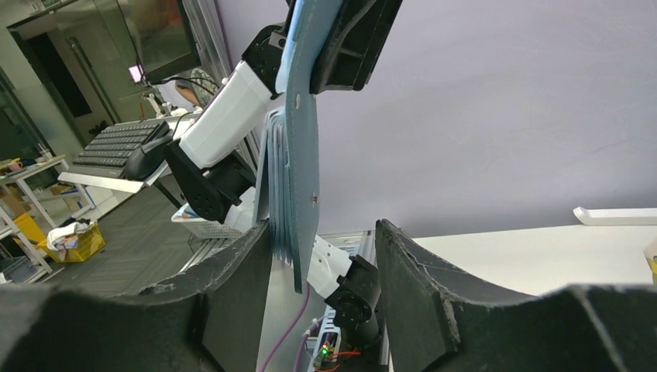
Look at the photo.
Of the pair the spot at (563, 164) and the spot at (104, 250), the one farther out is the spot at (104, 250).
Straight-line distance, the spot at (294, 198) to the spot at (616, 68): 68.4 centimeters.
The spot at (49, 279) lies at roughly 287.5 centimeters from the camera.
The range from the camera to the spot at (616, 68) is 55.8 centimeters.
The photo places the spot at (294, 198) at a depth of 13.8 centimeters.
Along the camera's viewing axis, the spot at (66, 248) is 291.8 centimeters out.
